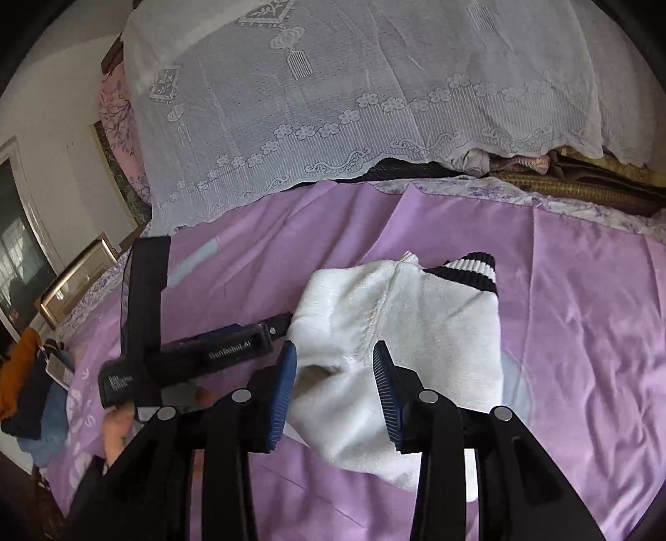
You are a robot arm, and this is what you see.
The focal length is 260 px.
What depth would a depth sensor at the camera report for point <239, 307>?
345 millimetres
For this image, determine the depth of point <352, 107>.
502 millimetres
How far into the scene is point <291, 209>, counting from the camera?
526 millimetres
Depth reading at point <364, 232>?
414 millimetres
Along the viewing direction, how far away is point <458, 231>?
363 millimetres
How far away does point <269, 278> sit from the point where this was shot?
371 millimetres
In this picture, how far from the camera is point <416, 304>?
229 millimetres
How much distance lies between point <364, 232> and point <352, 107>, point to point?
345 millimetres
